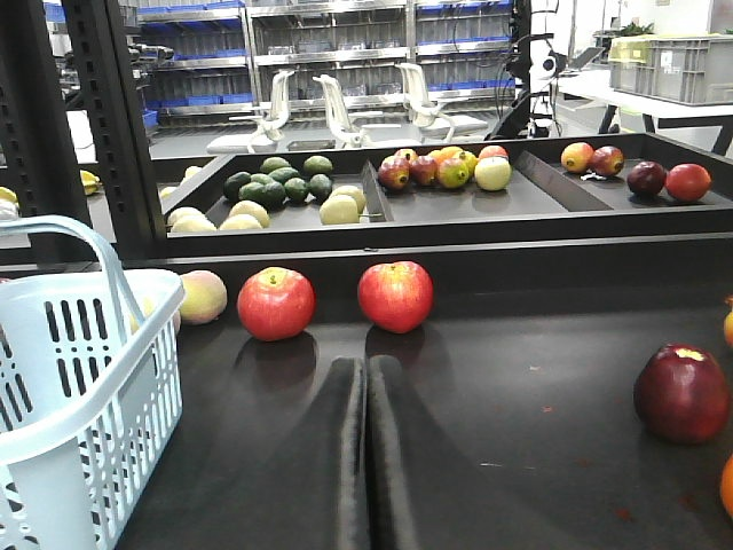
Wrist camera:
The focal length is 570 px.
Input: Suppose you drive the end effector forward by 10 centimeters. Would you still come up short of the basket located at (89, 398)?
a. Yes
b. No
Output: a
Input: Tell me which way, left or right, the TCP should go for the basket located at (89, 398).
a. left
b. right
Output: a
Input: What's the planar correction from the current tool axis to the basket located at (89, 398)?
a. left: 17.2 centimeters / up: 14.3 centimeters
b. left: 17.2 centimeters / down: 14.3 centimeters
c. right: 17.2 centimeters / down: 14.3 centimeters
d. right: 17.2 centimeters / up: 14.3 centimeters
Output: b
